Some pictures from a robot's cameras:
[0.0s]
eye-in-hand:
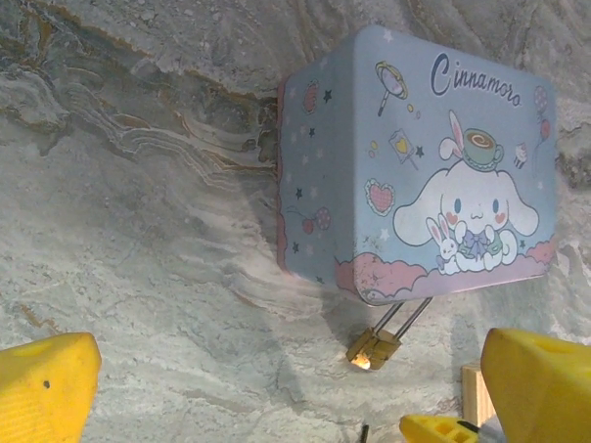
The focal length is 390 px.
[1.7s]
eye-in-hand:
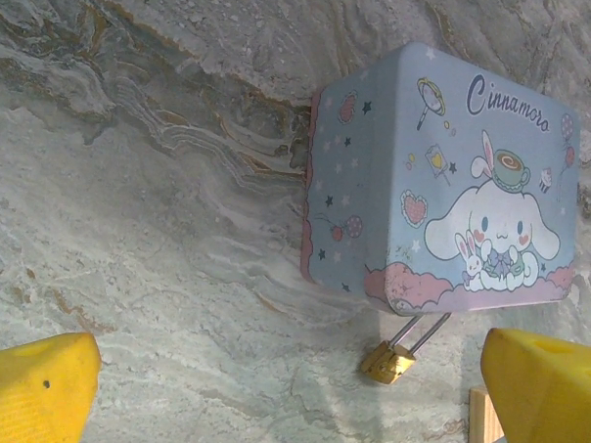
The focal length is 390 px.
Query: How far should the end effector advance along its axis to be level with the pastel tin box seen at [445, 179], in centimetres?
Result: 10.9 centimeters.
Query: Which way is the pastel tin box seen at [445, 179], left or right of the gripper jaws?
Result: Right.
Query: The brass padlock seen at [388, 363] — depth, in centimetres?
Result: 24.8 centimeters.
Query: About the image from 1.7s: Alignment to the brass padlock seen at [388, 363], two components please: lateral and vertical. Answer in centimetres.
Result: Right: 6.6 centimeters, then down: 12.6 centimeters.
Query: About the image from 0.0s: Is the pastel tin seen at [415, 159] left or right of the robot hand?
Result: Right.
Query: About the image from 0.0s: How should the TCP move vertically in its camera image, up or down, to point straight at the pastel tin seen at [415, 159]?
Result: Up.
